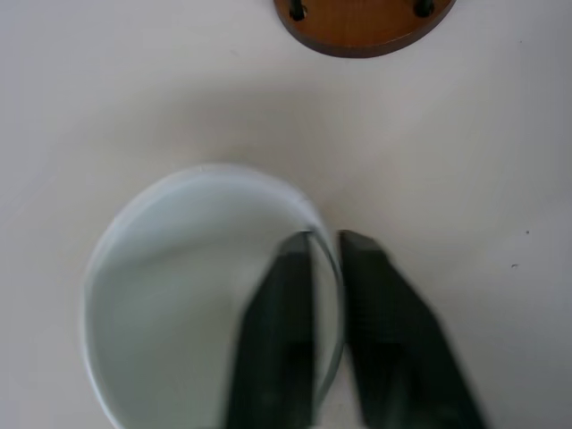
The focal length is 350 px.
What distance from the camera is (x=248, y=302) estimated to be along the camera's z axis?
7.4 cm

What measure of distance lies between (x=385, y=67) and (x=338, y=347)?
6.02 inches

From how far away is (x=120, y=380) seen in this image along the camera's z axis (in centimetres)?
8.8

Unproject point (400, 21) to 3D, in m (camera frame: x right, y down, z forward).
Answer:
(0.059, -0.100, 0.179)

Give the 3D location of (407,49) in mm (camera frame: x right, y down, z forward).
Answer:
(63, -88, 183)

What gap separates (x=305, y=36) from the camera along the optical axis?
0.620 feet

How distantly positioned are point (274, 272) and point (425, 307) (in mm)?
31

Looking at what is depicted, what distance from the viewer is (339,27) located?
18.6 cm

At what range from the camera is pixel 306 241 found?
0.085 metres

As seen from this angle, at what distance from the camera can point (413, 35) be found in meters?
0.178

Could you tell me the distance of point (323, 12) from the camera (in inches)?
7.46

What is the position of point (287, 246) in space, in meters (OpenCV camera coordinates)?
(0.000, 0.007, 0.086)

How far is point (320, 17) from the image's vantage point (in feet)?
0.621

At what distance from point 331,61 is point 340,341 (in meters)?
0.157

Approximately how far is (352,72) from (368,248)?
5.42 inches

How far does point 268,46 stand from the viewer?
20.1 cm

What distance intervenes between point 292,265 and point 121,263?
2.11 inches
